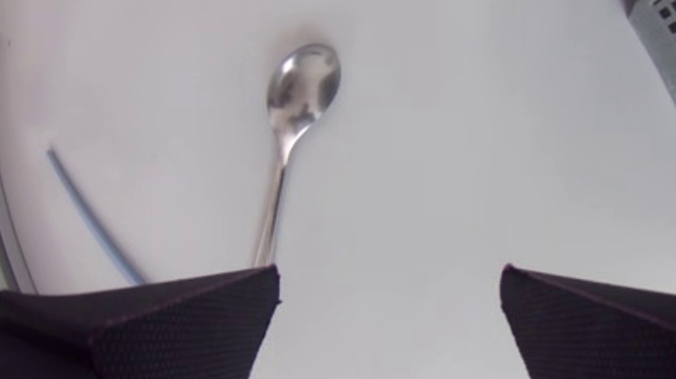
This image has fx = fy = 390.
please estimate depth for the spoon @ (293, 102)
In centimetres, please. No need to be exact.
15 cm
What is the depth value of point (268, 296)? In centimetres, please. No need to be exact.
10 cm
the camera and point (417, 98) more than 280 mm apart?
No
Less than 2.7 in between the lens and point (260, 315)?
No
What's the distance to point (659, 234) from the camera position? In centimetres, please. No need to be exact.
13 cm
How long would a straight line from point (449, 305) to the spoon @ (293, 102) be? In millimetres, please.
104 mm
